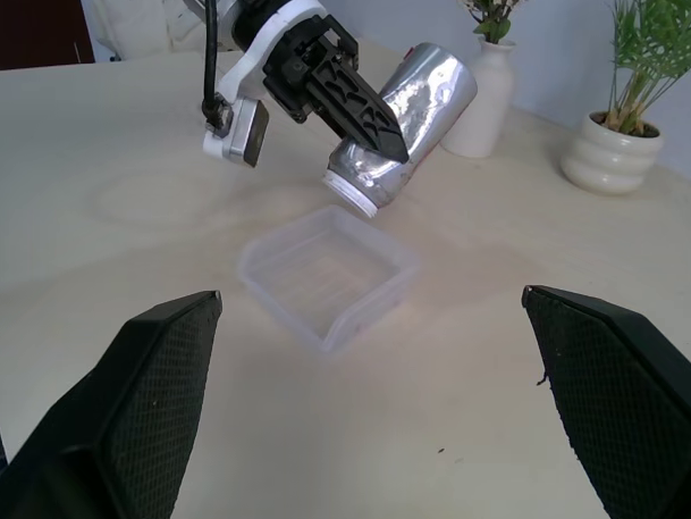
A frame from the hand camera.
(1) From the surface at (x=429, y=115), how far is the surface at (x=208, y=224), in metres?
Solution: roughly 0.228 m
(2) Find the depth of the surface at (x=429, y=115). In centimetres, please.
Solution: Around 28.8 cm.
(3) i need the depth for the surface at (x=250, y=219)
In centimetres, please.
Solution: Depth: 42.6 cm.
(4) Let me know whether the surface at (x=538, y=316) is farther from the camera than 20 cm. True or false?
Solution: false
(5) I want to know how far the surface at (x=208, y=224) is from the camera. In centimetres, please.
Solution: The surface at (x=208, y=224) sits about 41.5 cm away.
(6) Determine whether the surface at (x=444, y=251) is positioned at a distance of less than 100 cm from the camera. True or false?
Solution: true
